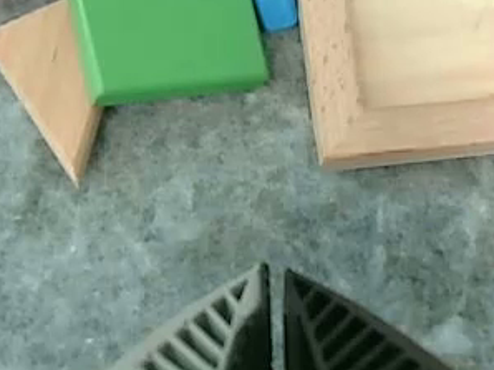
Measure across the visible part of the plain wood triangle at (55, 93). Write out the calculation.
True size ~ 3.3 cm
Opposite edges: (22, 17), (86, 163)
Apparent size = sqrt((86 - 22)**2 + (163 - 17)**2) = 159 px
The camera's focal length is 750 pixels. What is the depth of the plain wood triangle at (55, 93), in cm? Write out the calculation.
Depth = focal length * true size / apparent size = 750 * 3.3 / 159 = 15.6 cm
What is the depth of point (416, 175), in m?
0.160
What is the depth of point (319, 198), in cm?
15.7
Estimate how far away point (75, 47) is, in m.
0.155
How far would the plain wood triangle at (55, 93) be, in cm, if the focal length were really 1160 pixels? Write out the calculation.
Depth = focal length * true size / apparent size = 1160 * 3.3 / 159 = 24.1 cm
